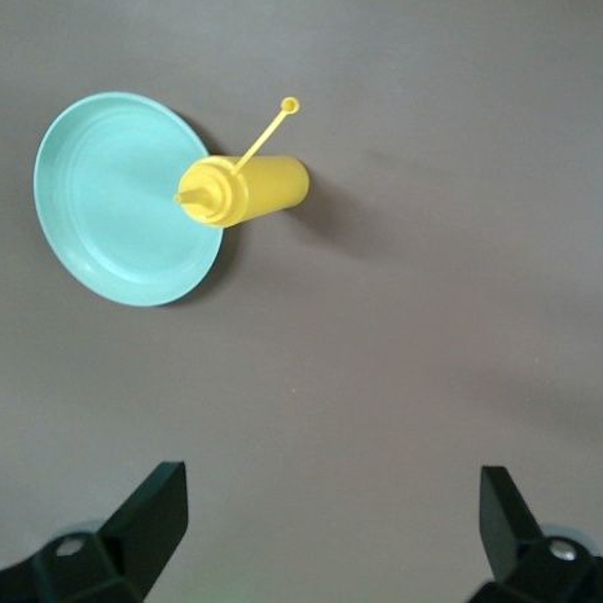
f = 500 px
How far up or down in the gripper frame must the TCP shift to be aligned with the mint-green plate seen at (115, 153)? Up 15.8 cm.
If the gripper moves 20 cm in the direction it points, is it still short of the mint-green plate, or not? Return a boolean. True
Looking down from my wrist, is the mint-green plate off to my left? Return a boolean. True
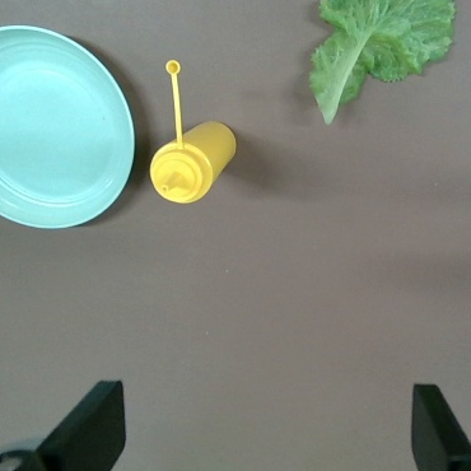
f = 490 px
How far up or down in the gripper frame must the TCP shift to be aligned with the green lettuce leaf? Up 21.5 cm.
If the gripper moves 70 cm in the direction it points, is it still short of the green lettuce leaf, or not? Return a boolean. False
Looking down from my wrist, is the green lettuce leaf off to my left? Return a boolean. False
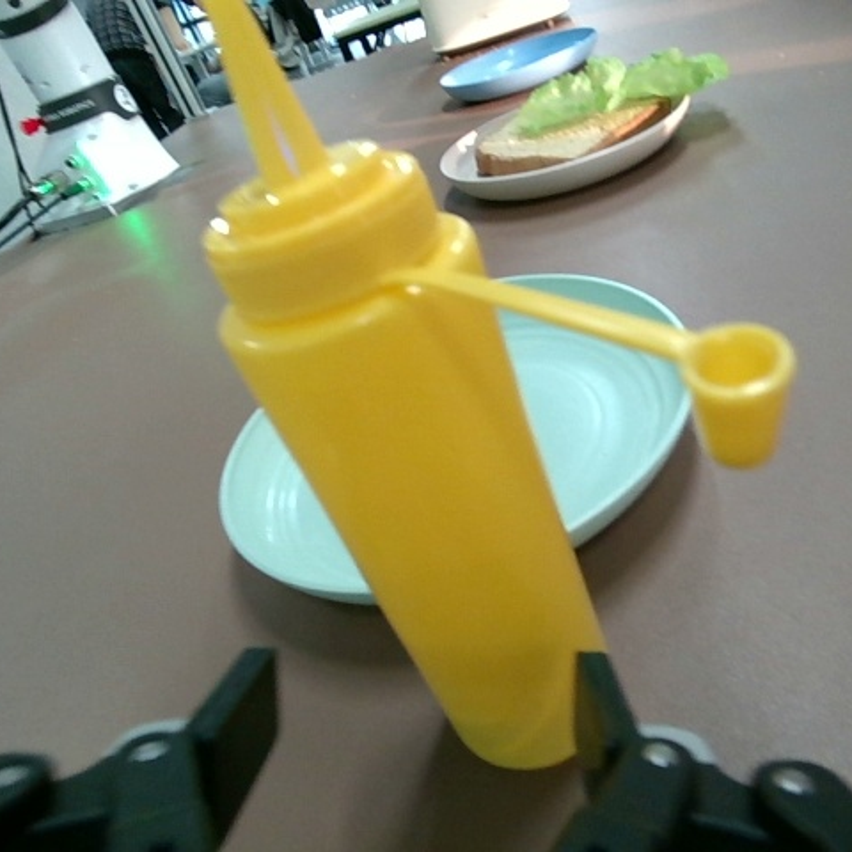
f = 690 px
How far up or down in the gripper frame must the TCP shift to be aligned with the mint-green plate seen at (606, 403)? Up 5.6 cm.
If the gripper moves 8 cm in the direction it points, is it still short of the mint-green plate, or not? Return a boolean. True
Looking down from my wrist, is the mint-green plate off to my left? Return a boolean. False
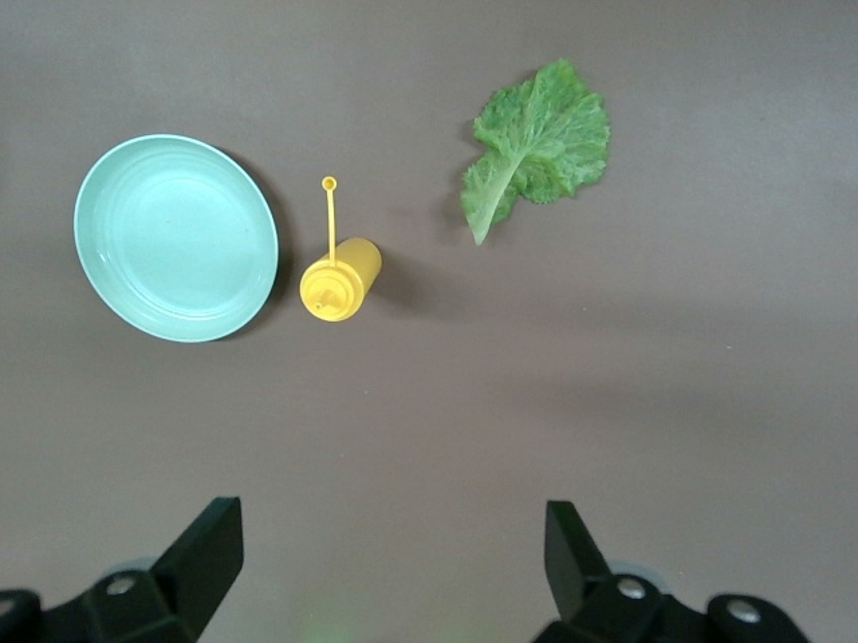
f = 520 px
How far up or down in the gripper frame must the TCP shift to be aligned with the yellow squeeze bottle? Up 6.3 cm.
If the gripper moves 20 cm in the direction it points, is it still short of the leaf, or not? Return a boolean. True
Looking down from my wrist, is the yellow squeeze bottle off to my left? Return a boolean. True
